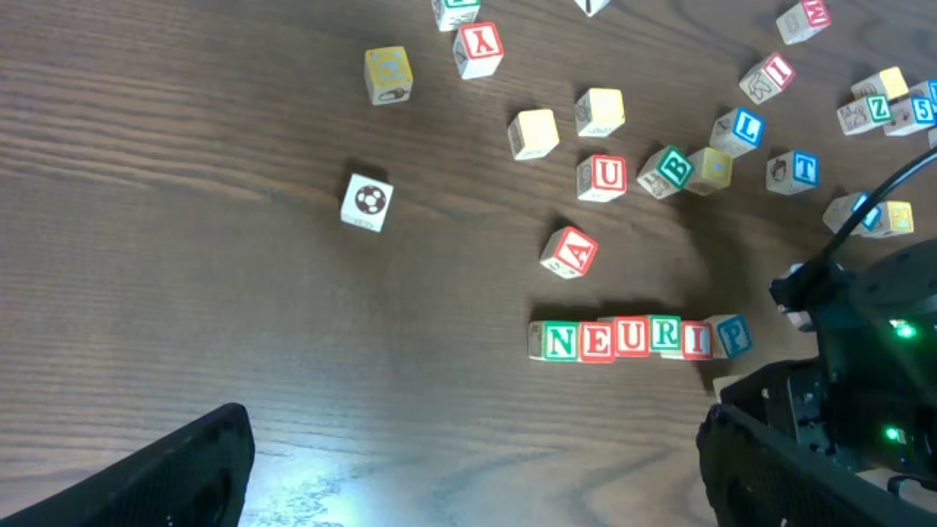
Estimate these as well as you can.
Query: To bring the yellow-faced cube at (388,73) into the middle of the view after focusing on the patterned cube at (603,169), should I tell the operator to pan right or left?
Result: Left
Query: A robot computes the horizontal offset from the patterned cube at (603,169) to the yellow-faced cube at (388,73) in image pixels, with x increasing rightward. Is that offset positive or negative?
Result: Negative
